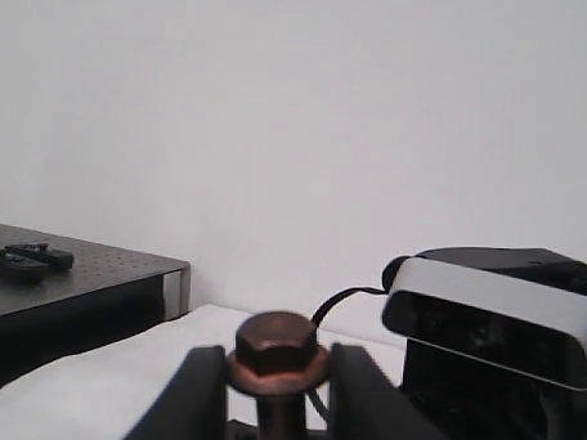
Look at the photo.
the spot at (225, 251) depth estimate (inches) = 36.8
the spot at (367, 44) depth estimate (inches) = 31.9
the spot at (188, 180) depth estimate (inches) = 37.5
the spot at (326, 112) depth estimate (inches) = 33.2
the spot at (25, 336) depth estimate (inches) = 26.5
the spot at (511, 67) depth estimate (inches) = 29.3
